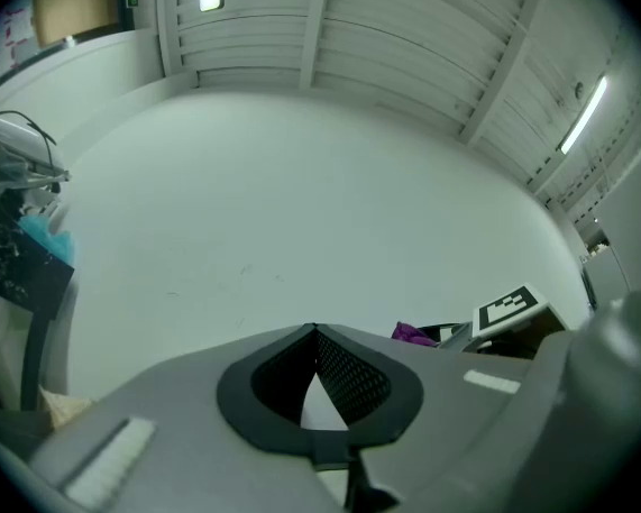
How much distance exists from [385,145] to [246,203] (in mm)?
792

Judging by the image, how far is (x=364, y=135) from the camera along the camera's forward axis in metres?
0.78

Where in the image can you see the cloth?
[413, 335]

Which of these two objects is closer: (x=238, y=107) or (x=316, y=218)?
(x=316, y=218)

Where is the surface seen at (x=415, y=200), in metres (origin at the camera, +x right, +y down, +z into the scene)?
(0.345, -0.198, 0.545)

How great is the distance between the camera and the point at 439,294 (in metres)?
0.37

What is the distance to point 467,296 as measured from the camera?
37.8 cm

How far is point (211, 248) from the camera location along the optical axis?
1.071ft

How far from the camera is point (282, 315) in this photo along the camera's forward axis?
0.960ft

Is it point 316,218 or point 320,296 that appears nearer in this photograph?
point 320,296

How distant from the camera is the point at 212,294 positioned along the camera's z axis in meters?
0.28

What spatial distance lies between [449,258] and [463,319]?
178mm

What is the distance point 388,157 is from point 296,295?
0.74 metres

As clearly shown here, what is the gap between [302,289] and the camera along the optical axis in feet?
1.06

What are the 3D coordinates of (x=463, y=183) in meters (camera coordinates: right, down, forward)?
(0.834, -0.408, 0.766)

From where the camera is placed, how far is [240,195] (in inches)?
16.21

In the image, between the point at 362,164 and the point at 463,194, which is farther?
the point at 463,194

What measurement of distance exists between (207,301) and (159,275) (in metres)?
0.13
